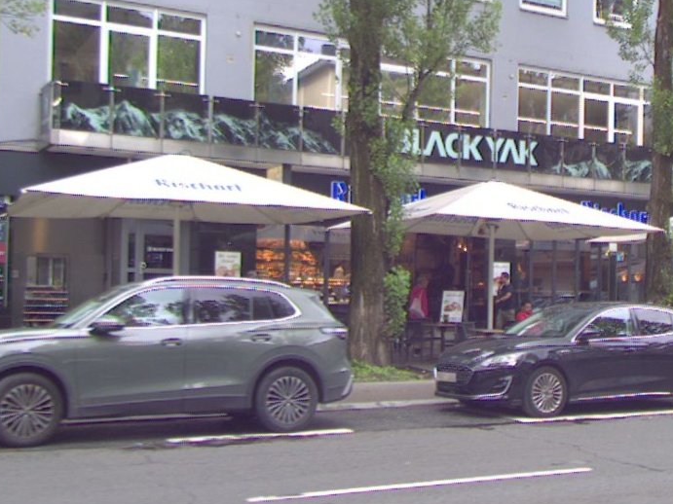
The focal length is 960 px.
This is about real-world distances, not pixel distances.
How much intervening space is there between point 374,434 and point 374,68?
29.5 ft

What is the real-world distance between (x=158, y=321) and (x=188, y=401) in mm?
860

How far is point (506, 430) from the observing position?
32.8 feet

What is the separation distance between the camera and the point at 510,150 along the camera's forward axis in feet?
76.6

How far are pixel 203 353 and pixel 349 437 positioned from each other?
1742 millimetres

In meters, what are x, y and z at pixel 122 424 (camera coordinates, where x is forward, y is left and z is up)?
(10.64, 2.31, -1.81)

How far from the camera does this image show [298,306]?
427 inches

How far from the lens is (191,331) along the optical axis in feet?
33.4

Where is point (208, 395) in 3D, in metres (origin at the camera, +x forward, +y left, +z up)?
(10.22, 1.33, -1.45)

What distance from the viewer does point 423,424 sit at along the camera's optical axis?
10450 mm

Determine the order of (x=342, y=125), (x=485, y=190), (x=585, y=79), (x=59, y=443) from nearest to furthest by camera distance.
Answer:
(x=59, y=443) < (x=342, y=125) < (x=485, y=190) < (x=585, y=79)

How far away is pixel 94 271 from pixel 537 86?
1380 cm

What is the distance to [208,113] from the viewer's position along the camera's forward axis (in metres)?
20.3

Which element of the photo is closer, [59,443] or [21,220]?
[59,443]

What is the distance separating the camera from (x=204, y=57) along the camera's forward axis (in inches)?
856

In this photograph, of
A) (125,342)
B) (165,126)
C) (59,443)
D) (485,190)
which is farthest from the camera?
(165,126)

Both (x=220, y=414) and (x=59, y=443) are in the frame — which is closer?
(x=59, y=443)

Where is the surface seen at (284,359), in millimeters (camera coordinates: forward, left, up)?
(10529, 545, -1127)

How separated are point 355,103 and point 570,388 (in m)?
6.80

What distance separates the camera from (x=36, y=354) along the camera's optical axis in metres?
9.55

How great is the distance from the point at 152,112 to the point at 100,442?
11451 mm

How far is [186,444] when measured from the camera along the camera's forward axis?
9.49 meters
